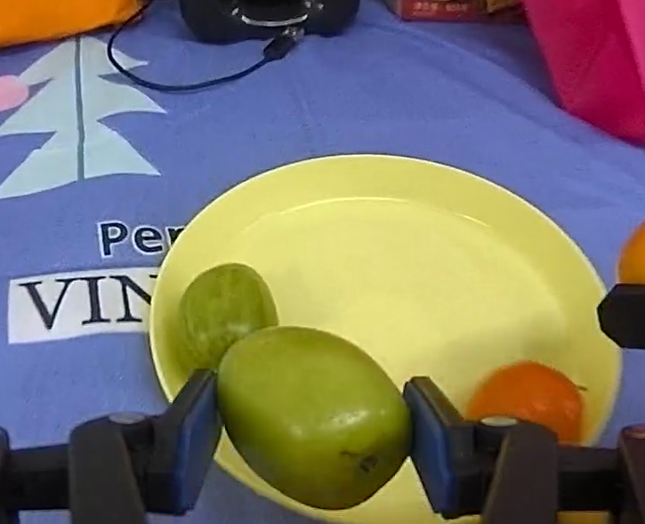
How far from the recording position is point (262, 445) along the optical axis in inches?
5.00

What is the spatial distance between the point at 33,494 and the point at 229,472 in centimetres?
12.4

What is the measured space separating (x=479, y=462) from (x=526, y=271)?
19.4 cm

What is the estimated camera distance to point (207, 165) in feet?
1.066

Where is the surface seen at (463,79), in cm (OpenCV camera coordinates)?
(8.9, -11.3, 39.7)

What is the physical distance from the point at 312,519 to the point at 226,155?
0.193m

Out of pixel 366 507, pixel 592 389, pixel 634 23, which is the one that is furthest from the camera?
pixel 634 23

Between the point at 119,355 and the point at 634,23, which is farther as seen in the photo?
the point at 634,23

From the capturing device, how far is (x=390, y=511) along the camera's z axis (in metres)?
0.207

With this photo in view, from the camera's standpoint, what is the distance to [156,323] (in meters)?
0.237

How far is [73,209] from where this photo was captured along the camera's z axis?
294 millimetres

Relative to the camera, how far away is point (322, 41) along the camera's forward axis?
41.6cm

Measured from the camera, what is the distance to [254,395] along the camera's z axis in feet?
0.428

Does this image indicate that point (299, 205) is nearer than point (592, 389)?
No

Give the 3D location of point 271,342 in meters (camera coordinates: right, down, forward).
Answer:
(-0.011, 0.017, 0.138)

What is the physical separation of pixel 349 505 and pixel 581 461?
2.00 inches

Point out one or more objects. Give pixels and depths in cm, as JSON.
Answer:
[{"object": "yellow plate", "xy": [466, 210], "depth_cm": 31.0}, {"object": "green mango", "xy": [315, 416], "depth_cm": 12.4}]

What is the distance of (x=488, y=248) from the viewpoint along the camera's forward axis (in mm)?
300
